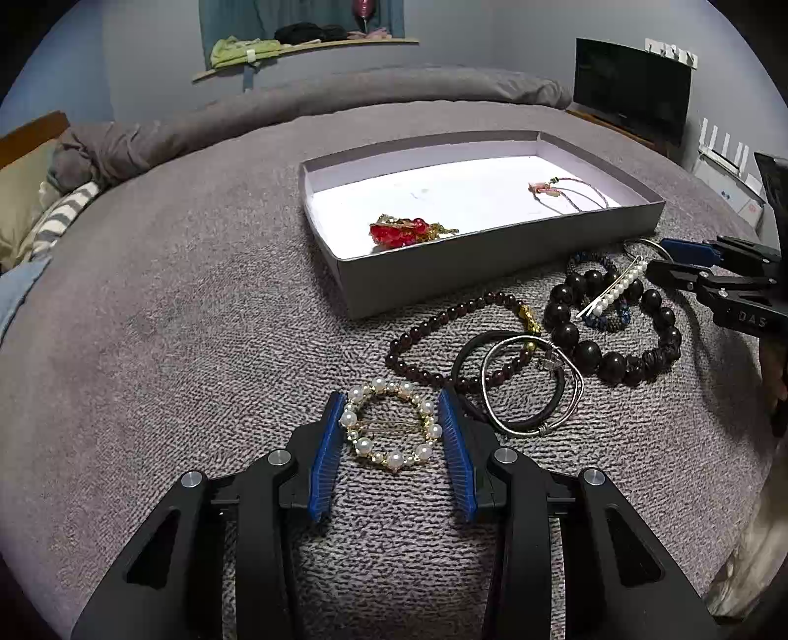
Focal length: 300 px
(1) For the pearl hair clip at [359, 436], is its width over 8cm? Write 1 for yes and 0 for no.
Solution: 0
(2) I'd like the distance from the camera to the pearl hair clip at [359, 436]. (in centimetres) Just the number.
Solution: 11.1
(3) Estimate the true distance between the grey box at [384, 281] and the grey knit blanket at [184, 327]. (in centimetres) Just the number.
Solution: 13.1
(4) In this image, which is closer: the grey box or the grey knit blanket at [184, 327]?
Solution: grey box
